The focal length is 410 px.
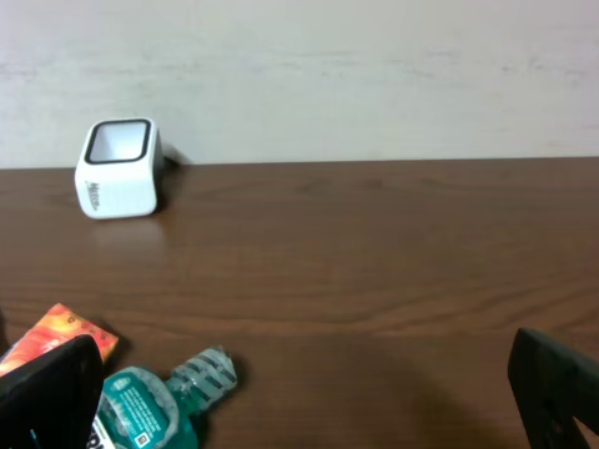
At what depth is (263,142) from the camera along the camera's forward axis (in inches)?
22.97

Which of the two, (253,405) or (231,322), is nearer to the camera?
(253,405)

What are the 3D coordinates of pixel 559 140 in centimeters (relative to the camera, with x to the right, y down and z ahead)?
(36.8, -11.9, 56.8)

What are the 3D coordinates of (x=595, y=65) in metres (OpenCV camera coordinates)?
(0.382, -0.205, 0.517)

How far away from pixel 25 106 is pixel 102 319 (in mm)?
405

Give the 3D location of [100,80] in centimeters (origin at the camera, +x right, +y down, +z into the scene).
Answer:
(-27.1, -19.6, 54.5)

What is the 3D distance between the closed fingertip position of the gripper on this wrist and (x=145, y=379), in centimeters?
18.3

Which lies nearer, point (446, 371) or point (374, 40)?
point (446, 371)

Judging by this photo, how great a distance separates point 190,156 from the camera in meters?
0.60

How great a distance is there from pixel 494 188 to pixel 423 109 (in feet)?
0.47

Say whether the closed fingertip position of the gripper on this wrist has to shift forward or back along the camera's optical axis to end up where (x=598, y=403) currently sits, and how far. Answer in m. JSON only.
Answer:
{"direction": "back", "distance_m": 0.027}

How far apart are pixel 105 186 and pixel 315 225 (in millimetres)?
238

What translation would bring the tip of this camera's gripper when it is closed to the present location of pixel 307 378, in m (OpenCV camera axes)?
(0.006, 0.073, 0.187)

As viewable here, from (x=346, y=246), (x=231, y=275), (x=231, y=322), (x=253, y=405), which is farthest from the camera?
(x=346, y=246)

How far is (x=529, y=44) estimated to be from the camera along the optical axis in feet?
1.66

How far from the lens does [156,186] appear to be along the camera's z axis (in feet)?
1.58

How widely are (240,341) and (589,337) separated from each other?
26.6 centimetres

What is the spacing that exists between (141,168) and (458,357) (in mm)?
369

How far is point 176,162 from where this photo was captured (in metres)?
0.60

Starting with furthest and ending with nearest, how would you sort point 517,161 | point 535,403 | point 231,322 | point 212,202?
1. point 517,161
2. point 212,202
3. point 231,322
4. point 535,403

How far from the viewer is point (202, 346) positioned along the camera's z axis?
1.016 ft

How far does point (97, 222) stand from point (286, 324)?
28.0cm

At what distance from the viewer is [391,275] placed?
37.5cm

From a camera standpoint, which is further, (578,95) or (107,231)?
(578,95)

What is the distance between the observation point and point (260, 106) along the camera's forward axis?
1.825 feet

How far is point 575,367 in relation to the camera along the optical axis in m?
0.07

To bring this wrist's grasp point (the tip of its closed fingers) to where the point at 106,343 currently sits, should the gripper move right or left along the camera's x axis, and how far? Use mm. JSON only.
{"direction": "left", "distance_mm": 134}
